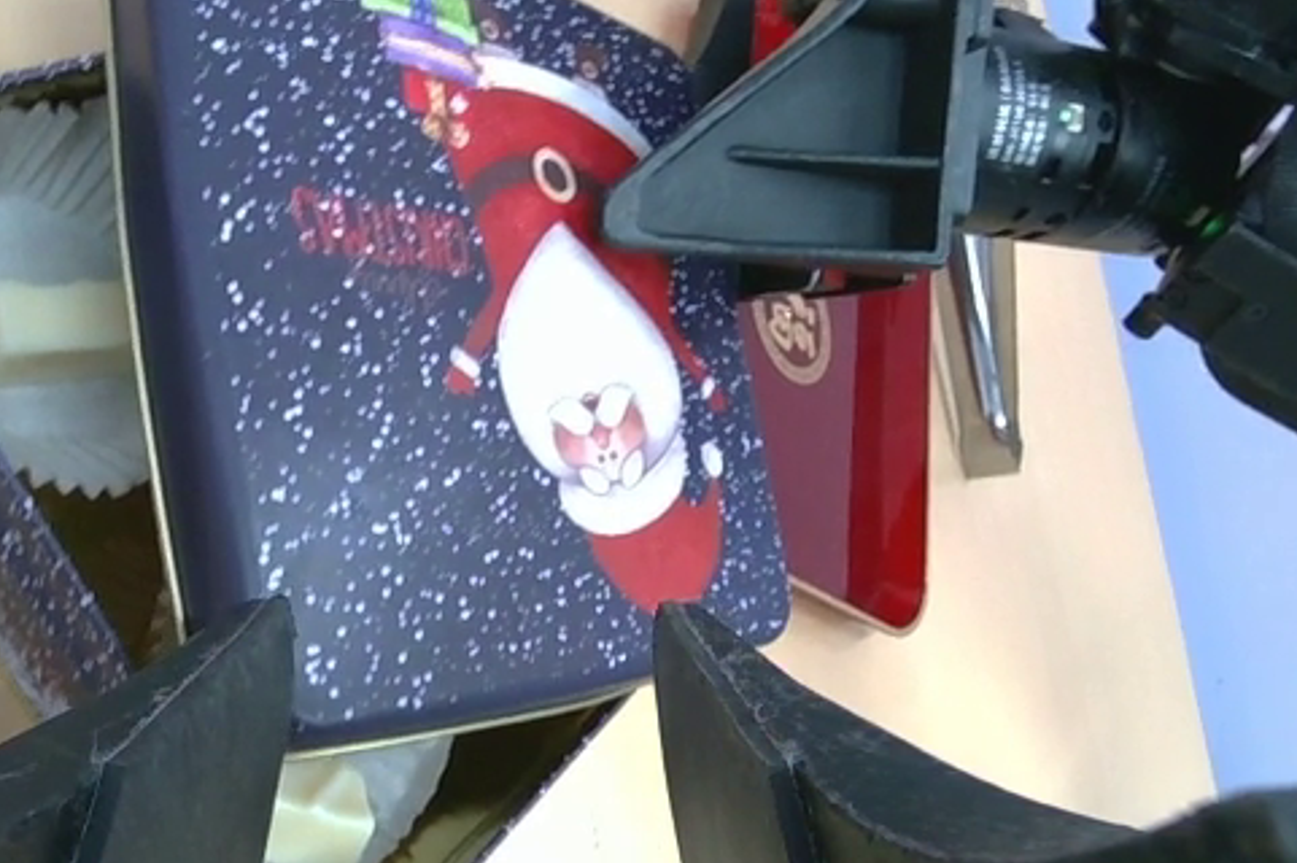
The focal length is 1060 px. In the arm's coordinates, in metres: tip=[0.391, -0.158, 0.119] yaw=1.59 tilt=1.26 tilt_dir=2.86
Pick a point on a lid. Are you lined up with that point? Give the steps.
Lid: at (457, 424)
Going straight down, the gripper lands at: (332, 646)
Gap right in the image ≈ 0.026 m
Gap up in the image ≈ 0.045 m
Image right, in the arm's axes = (cos(yaw), sin(yaw)) = (cos(1.59), sin(1.59)) = (-0.019, 1.000)
Image up, in the arm's axes = (-sin(yaw), cos(yaw)) = (-1.000, -0.019)
Move = gap right × image right + gap up × image up = 0.026 × (-0.019, 1.000) + 0.045 × (-1.000, -0.019) = (-0.045, 0.025) m
Target = tip + move = (0.391, -0.158) + (-0.045, 0.025) = (0.346, -0.133) m
Distance to move = √((-0.045)² + 0.025²) = 0.051 m
Lined up (within 0.02 m)? 0.051 ≥ 0.02, so no
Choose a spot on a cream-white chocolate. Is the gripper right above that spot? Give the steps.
Cream-white chocolate: at (31, 330)
Going straight down, the gripper lands at: (332, 646)
Gap right in the image ≈ -0.042 m
Gap up in the image ≈ 0.059 m
Image right, in the arm's axes = (cos(yaw), sin(yaw)) = (cos(1.59), sin(1.59)) = (-0.019, 1.000)
Image up, in the arm's axes = (-sin(yaw), cos(yaw)) = (-1.000, -0.019)
Move = gap right × image right + gap up × image up = -0.042 × (-0.019, 1.000) + 0.059 × (-1.000, -0.019) = (-0.058, -0.043) m
Target = tip + move = (0.391, -0.158) + (-0.058, -0.043) = (0.333, -0.201) m
Distance to move = √((-0.058)² + (-0.043)²) = 0.072 m
Lined up (within 0.02 m)? 0.072 ≥ 0.02, so no
